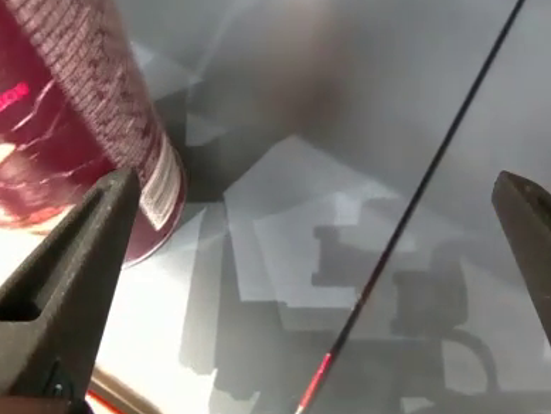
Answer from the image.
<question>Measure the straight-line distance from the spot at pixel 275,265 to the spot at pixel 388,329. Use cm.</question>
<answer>5.3</answer>
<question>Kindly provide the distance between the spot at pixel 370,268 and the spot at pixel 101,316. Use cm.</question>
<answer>12.6</answer>
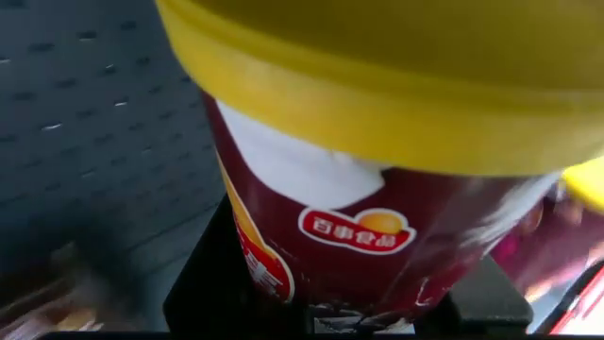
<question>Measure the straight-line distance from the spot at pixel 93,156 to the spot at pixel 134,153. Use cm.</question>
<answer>2.9</answer>
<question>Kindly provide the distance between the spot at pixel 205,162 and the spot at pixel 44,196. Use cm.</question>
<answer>12.7</answer>
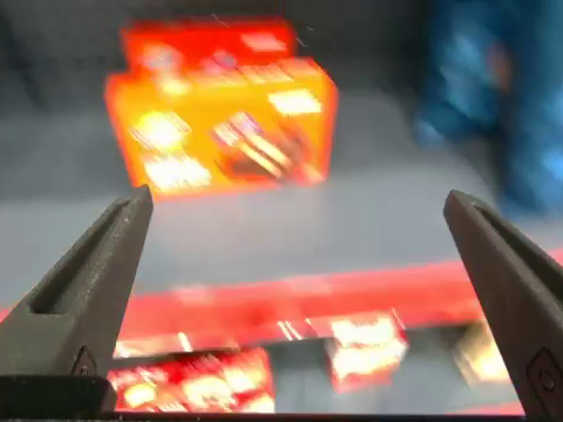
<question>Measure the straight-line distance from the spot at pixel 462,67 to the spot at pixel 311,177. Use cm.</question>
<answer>19.0</answer>
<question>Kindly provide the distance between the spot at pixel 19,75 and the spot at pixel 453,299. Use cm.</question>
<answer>52.9</answer>
